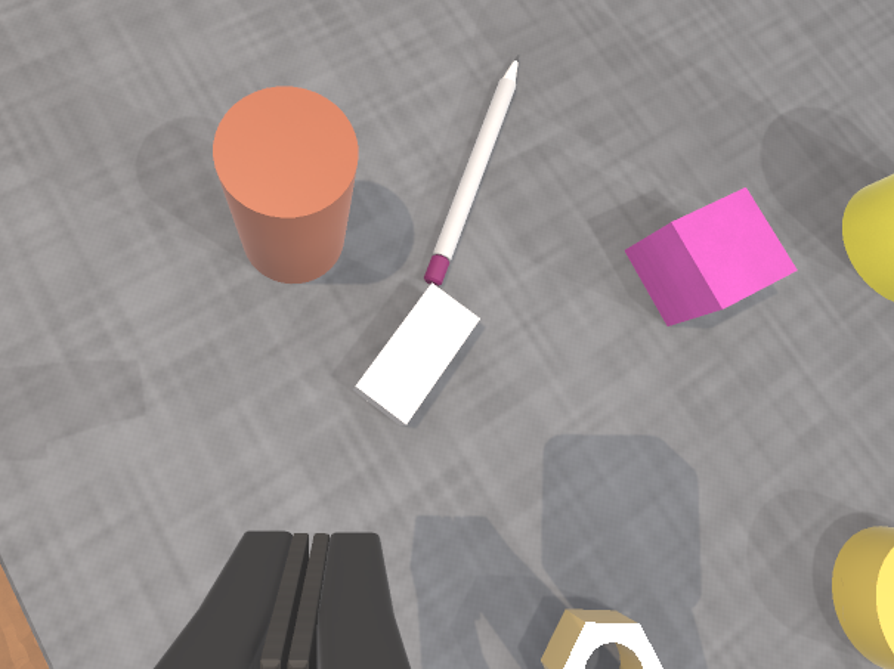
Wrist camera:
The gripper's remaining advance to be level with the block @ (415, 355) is 12.3 centimeters.
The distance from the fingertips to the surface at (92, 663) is 15.0 centimeters.
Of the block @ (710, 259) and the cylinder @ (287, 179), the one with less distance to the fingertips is the cylinder.
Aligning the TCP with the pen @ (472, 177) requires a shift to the right.
